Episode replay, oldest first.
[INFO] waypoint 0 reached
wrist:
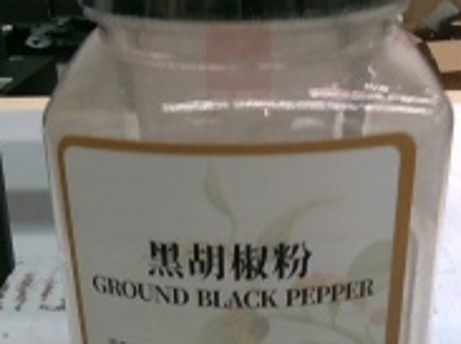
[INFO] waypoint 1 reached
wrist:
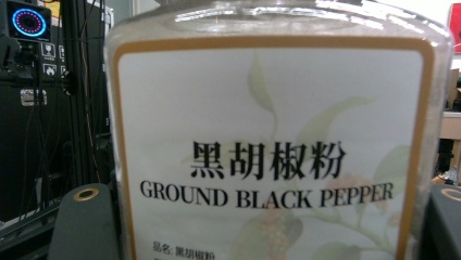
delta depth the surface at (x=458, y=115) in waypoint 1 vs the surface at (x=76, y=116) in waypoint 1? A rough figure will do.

Roughly 87 centimeters farther from the camera.

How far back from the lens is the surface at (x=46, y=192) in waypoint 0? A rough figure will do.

Looks like 38 centimeters.

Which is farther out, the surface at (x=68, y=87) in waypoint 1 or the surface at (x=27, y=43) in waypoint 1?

The surface at (x=68, y=87) in waypoint 1 lies farther out.

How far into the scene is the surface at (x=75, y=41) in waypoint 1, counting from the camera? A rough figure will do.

Somewhere near 108 centimeters.

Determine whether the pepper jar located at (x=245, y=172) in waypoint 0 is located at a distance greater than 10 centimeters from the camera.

no

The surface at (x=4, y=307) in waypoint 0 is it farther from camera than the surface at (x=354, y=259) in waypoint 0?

yes

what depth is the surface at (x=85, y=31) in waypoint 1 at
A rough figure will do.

Close to 109 centimeters.

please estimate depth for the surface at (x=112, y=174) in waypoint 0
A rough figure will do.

Its depth is about 9 centimeters.

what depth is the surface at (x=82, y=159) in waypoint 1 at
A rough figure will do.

The camera is 120 centimeters from the surface at (x=82, y=159) in waypoint 1.

